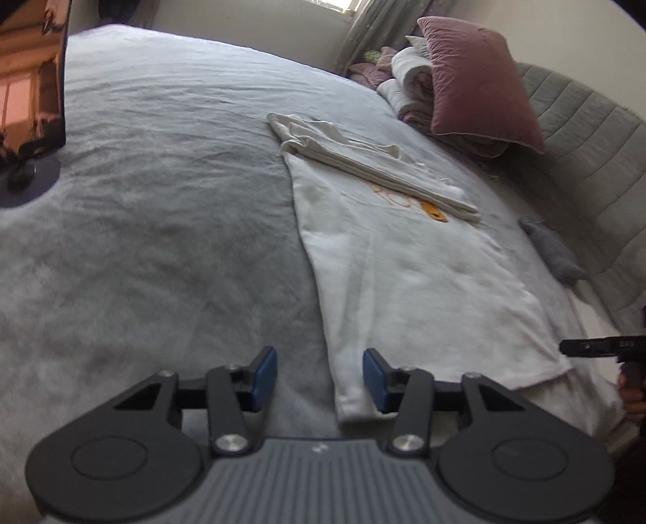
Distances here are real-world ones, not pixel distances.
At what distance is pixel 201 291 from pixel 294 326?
59mm

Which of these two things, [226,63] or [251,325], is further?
[226,63]

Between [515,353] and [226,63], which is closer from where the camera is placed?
[515,353]

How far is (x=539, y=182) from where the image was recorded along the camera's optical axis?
86.6cm

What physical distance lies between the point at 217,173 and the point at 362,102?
0.844 meters

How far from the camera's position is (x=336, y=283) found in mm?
204

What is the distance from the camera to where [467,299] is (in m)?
0.279

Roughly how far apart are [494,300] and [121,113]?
509mm

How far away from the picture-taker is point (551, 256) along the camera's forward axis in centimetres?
53.8

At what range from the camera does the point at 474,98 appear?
73.2cm

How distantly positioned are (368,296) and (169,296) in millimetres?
133

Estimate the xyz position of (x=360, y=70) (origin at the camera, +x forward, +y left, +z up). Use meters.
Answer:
(1.756, -0.287, 1.532)

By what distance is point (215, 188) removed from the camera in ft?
0.777

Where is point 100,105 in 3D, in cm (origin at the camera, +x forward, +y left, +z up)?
(27.1, 29.6, 24.2)

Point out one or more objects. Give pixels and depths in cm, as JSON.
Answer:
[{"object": "grey bedspread", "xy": [141, 222], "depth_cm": 18.0}, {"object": "mauve pillow", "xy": [477, 81], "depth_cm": 71.5}]

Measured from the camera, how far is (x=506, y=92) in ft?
2.281

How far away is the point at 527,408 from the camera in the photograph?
6.5 cm

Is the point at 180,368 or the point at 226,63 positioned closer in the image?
the point at 180,368
